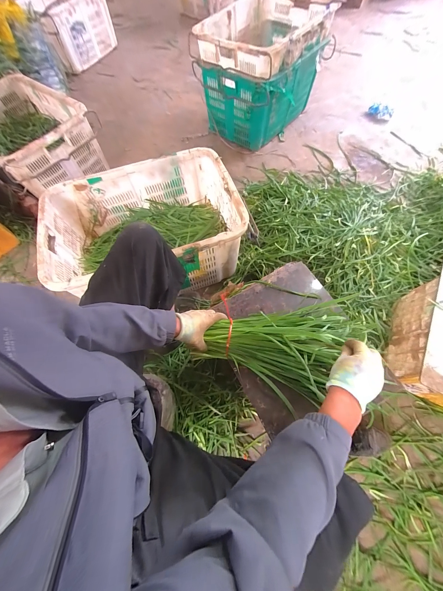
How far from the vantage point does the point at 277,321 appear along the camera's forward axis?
60.3cm

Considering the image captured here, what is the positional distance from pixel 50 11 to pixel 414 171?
253.4 centimetres

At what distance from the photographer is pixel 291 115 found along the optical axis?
5.081 feet

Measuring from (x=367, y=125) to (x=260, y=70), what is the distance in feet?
3.211

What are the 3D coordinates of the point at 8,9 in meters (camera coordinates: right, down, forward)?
(-1.169, -1.569, 1.232)

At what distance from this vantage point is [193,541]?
0.898ft

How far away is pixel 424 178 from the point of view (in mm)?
1261

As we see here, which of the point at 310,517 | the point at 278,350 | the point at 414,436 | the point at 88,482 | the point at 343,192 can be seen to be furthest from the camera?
the point at 343,192

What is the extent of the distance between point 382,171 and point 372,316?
98.1 cm

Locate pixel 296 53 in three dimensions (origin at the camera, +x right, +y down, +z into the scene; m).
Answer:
(0.375, -1.212, 1.125)

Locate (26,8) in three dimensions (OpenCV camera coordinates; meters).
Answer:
(-1.136, -1.673, 1.309)

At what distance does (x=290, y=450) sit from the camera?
347 mm

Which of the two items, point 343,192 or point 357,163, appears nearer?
point 343,192

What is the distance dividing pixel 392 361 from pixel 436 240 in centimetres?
63.5

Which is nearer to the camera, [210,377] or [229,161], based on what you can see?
[210,377]

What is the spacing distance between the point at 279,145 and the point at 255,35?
0.762m

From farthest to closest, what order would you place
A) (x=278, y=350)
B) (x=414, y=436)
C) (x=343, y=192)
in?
(x=343, y=192)
(x=414, y=436)
(x=278, y=350)

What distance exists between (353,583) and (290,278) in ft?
2.862

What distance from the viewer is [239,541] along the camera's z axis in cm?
25.5

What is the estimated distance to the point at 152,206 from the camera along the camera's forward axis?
1.033 meters

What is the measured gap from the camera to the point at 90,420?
0.249 m

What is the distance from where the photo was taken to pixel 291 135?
5.059 ft

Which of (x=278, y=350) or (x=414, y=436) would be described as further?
(x=414, y=436)
